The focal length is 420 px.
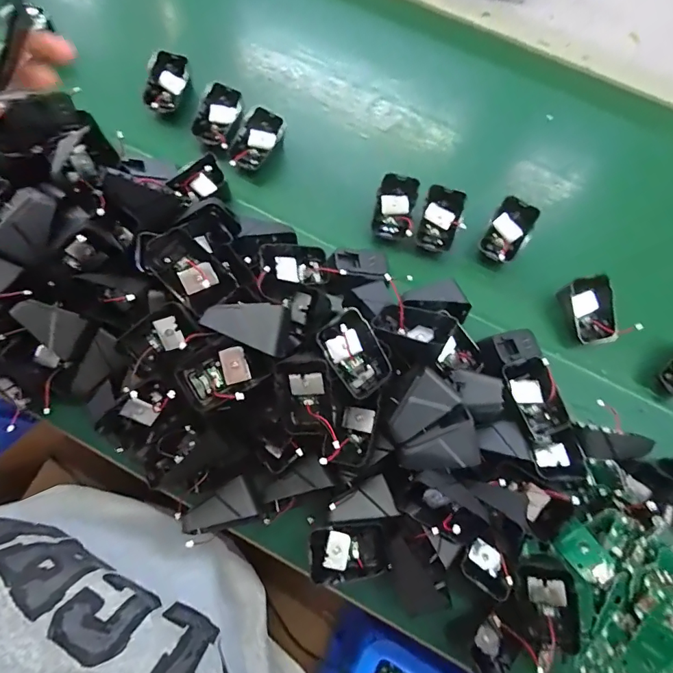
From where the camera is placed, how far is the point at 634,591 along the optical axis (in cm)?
36.1

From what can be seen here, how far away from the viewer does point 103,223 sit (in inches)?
15.55

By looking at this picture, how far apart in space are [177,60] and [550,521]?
0.632m

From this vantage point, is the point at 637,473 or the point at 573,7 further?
the point at 573,7

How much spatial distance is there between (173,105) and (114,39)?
1.045ft

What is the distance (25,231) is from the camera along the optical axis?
14.46 inches

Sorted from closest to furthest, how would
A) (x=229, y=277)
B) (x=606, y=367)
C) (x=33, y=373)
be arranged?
(x=229, y=277) → (x=33, y=373) → (x=606, y=367)

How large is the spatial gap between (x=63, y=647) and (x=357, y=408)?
24.4 cm

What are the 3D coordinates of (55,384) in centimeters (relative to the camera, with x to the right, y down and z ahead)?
(-26.0, 4.5, 39.0)

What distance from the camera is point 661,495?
37.7cm

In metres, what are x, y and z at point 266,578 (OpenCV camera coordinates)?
(-0.080, 0.279, 0.485)

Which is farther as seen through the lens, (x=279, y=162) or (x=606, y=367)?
(x=279, y=162)

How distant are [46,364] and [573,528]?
1.660ft

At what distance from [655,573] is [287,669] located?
367 mm

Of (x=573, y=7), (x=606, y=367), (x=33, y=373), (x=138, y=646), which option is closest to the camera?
(x=138, y=646)

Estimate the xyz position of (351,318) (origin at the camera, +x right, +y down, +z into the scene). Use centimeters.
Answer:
(1.2, -1.5, 35.1)

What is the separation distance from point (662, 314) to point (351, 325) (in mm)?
560

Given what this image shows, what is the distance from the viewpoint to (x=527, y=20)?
595 millimetres

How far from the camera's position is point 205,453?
35.0 cm

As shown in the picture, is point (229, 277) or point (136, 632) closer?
point (136, 632)

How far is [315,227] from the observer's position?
22.23 inches

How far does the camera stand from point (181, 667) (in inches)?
8.80

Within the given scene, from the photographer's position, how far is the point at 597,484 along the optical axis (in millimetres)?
373
